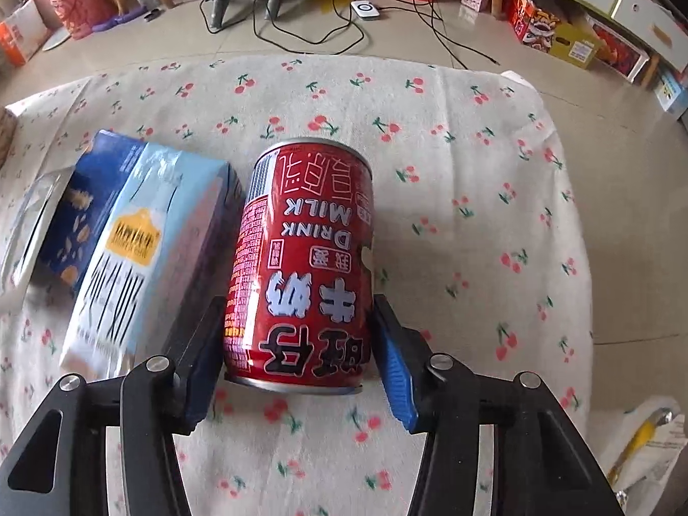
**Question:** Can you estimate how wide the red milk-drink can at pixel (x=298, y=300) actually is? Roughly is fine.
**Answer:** 2 inches.

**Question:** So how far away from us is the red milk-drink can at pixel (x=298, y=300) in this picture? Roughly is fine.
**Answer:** 4 inches.

